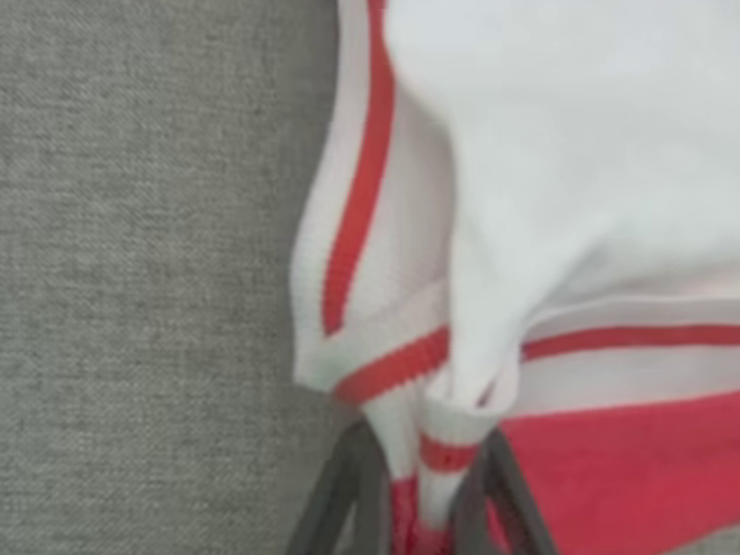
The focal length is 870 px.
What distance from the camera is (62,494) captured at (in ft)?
0.439

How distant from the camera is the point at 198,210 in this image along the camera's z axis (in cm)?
15.2

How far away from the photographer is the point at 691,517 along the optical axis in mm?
151

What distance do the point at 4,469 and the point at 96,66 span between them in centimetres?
7.1

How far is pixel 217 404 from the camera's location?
14.3 centimetres

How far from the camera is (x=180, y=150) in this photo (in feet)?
0.507

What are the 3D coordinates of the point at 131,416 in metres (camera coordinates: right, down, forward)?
(-0.039, 0.023, 0.139)

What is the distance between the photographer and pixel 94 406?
139 millimetres

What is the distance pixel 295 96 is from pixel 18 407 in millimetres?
73

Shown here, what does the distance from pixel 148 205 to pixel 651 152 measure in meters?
0.082

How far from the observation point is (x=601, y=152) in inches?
4.78

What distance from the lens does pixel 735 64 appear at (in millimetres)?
137

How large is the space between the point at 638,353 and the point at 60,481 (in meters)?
0.092

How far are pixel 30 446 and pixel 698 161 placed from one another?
0.110 metres

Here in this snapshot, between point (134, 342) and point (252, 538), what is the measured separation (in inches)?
1.49

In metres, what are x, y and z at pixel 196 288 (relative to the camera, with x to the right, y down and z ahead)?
(-0.029, 0.002, 0.147)

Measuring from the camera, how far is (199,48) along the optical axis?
0.529 feet

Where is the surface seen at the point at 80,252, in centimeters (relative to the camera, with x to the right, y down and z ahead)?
(-4.8, -0.4, 14.5)

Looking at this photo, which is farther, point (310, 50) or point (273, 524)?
point (310, 50)

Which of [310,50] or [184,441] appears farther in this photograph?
[310,50]
